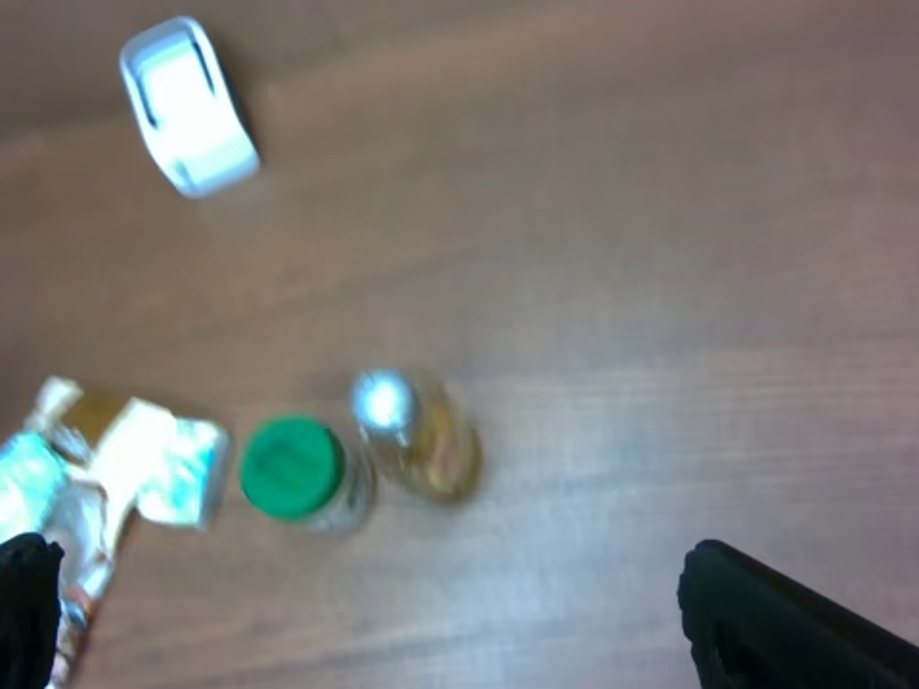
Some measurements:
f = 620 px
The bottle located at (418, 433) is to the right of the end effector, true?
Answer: Yes.
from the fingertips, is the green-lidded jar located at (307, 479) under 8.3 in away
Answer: No.
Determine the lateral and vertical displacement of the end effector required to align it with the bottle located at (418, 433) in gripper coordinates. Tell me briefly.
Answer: Move 0.6 in right and 4.0 in down.
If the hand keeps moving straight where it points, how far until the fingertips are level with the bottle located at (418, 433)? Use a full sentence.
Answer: Projected onto the approach axis, the distance from the fingertips to the bottle located at (418, 433) comes to 7.6 in.
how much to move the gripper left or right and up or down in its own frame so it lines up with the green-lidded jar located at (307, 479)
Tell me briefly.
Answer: Move the gripper 1.9 in left and 6.5 in down.
